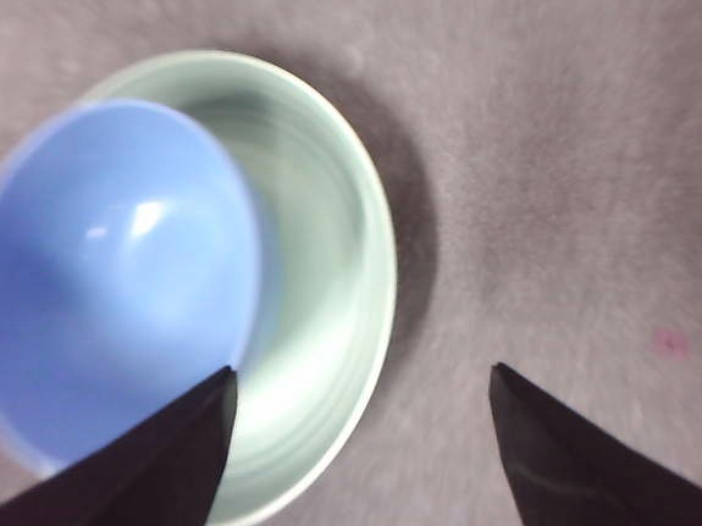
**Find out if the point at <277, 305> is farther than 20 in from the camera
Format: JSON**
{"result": false}

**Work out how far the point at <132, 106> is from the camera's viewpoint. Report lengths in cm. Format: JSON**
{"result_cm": 21.1}

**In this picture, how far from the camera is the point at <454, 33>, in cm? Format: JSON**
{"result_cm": 22.9}

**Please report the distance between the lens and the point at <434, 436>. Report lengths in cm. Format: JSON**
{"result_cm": 21.3}

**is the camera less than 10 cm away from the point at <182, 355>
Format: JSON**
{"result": false}

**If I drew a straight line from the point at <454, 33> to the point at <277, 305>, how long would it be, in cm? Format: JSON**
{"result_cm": 13.7}

